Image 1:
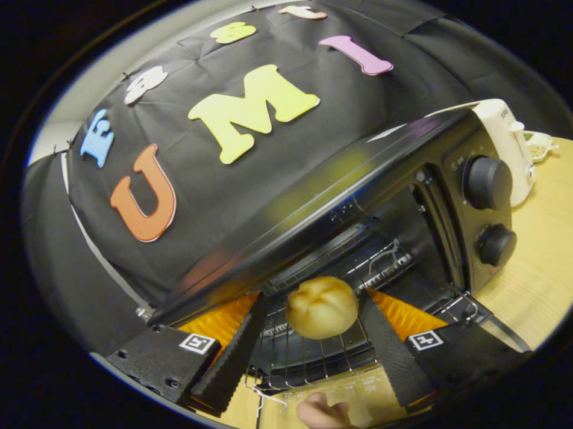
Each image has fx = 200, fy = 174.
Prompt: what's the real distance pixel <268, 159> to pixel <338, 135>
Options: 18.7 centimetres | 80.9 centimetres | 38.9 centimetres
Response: 18.7 centimetres

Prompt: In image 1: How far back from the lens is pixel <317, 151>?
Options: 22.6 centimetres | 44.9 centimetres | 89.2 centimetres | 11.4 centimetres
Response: 44.9 centimetres

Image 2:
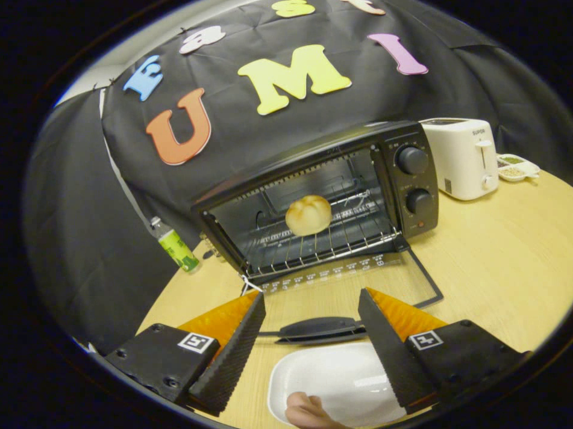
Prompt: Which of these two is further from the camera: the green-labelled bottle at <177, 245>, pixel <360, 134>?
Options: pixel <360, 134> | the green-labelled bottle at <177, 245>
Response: the green-labelled bottle at <177, 245>

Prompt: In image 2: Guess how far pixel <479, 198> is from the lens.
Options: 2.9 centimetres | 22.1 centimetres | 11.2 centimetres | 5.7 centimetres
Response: 22.1 centimetres

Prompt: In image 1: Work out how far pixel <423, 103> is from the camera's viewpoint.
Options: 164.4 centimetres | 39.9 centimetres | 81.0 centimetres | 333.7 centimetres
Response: 39.9 centimetres

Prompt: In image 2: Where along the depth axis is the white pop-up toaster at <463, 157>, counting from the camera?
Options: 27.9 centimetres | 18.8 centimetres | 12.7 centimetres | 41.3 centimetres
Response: 18.8 centimetres

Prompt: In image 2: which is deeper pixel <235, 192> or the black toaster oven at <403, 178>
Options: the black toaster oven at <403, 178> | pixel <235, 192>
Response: pixel <235, 192>

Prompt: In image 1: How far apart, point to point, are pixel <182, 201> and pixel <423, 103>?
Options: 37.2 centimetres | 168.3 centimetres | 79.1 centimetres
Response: 79.1 centimetres

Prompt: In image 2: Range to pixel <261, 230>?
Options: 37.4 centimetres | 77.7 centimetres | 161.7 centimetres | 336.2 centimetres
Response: 37.4 centimetres

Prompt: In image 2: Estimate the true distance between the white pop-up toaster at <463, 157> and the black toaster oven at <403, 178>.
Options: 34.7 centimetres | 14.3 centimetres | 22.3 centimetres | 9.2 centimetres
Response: 14.3 centimetres

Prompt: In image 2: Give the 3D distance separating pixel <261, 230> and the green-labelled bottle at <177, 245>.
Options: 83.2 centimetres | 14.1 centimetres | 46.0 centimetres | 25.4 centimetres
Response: 25.4 centimetres

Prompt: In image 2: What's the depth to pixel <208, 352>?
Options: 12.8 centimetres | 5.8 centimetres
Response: 5.8 centimetres

